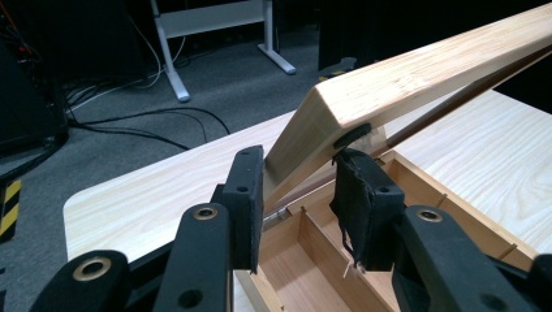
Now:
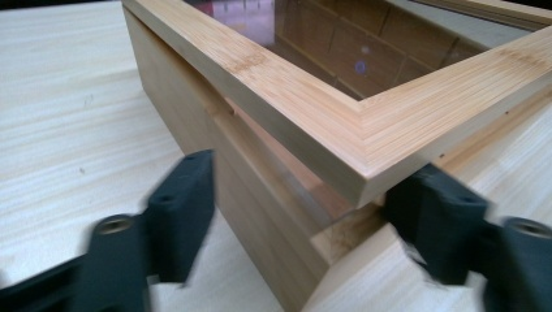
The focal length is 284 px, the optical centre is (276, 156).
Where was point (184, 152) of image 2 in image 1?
out of view
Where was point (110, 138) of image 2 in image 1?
out of view
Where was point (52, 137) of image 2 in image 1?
out of view
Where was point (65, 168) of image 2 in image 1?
out of view
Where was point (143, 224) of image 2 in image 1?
on the gripper
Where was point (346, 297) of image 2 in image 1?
out of view
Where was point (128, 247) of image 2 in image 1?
on the gripper
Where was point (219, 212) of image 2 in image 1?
out of view
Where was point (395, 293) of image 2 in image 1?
out of view
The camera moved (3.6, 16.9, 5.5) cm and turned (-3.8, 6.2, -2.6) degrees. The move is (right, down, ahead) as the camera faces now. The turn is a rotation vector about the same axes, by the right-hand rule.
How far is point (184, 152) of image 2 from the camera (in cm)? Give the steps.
In image 1: out of view, so can't triangulate
Estimated depth ~ 20.7 cm
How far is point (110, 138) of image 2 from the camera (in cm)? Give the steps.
In image 1: out of view, so can't triangulate
Estimated depth ~ 21.4 cm
